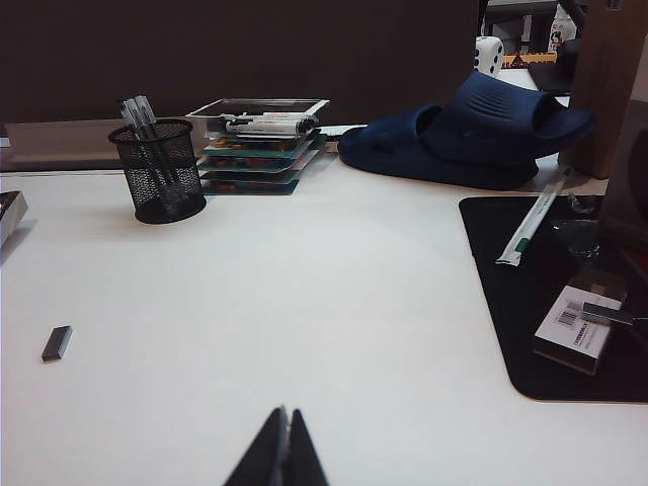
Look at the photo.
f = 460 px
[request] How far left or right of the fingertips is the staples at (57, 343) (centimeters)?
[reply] 20.3 centimeters left
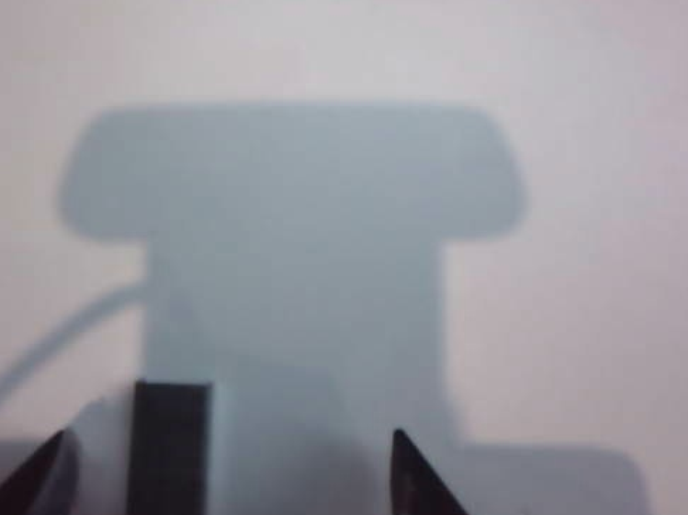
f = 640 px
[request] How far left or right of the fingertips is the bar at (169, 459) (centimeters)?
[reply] 1.1 centimeters left
